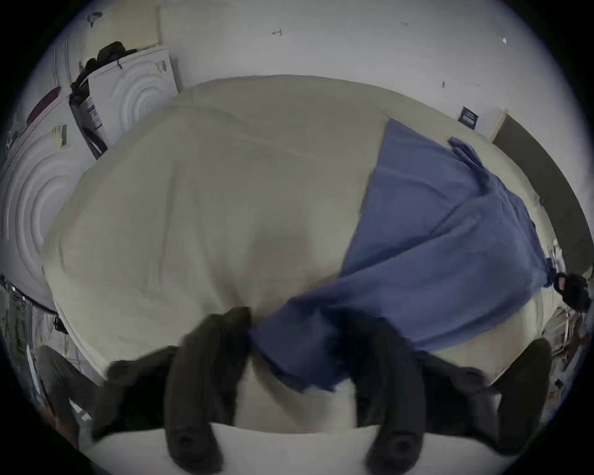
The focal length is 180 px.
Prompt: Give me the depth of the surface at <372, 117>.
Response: Somewhere near 0.284 m.

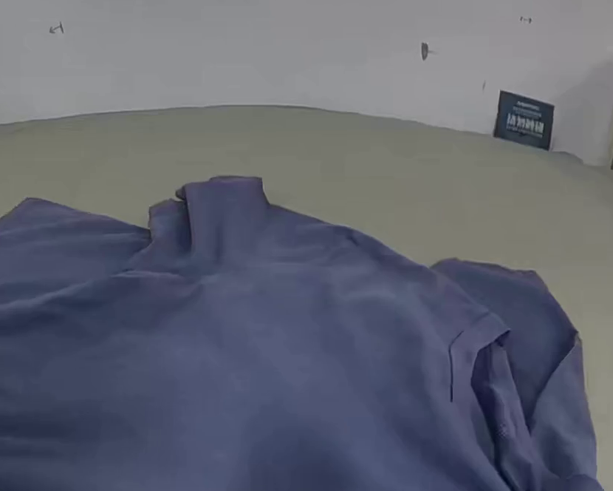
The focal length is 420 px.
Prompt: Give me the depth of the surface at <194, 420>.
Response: Somewhere near 0.196 m.

